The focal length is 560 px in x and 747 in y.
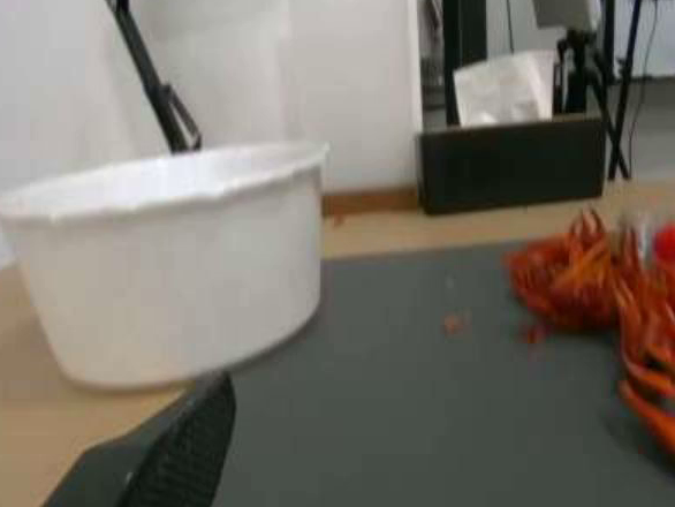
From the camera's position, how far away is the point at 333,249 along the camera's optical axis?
616mm

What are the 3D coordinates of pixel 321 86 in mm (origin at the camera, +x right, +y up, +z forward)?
(-16, 160, 756)

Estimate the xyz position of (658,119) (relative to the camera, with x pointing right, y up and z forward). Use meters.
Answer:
(1.586, 0.505, 2.635)

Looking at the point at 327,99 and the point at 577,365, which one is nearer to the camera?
the point at 577,365

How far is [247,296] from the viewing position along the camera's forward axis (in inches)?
14.48

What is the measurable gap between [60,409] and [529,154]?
0.53m

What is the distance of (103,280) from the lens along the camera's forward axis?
0.34m

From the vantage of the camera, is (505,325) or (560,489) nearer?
(560,489)

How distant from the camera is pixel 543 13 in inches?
61.56

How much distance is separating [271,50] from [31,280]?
49.4cm

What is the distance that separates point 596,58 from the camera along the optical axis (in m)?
1.91

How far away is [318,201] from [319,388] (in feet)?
0.40

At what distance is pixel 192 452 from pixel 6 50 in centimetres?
88.6

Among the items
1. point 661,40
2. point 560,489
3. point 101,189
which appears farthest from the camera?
point 661,40

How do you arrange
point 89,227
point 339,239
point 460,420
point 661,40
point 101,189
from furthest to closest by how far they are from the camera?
point 661,40 > point 339,239 > point 101,189 > point 89,227 > point 460,420

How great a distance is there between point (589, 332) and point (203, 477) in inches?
11.86

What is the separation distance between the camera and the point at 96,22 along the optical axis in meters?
0.82

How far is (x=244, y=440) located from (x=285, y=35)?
0.58m

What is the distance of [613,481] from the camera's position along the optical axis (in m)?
0.21

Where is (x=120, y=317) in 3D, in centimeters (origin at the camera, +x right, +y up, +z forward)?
(-12.6, -2.9, 35.0)

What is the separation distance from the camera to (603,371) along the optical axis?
29.5cm

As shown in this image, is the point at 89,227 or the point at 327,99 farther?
the point at 327,99

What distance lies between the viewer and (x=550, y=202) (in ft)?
2.23
